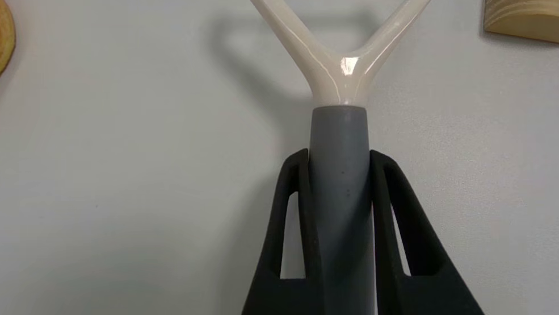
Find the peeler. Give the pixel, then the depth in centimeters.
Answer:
(339, 78), 11.3 centimeters

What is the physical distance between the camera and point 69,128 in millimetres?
155

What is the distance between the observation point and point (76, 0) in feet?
0.549

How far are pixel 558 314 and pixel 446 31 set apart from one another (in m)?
0.120

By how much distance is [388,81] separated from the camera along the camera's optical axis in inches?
5.85

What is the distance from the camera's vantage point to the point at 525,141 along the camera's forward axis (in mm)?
139

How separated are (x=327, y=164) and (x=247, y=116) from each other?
5.4 cm

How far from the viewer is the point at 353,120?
0.109 meters

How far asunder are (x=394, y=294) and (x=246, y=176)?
0.280 feet

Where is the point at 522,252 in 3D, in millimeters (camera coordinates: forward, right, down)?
(129, 93, 36)

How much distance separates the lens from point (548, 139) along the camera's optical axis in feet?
0.453

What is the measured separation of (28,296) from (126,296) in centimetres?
3.6

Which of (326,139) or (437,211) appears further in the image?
(437,211)

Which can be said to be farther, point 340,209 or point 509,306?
point 509,306

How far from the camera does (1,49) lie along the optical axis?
156 mm

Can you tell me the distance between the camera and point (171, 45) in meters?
0.160

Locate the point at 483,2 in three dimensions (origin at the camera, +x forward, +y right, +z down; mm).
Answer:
(152, 87, -66)

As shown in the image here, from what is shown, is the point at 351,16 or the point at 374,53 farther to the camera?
the point at 351,16
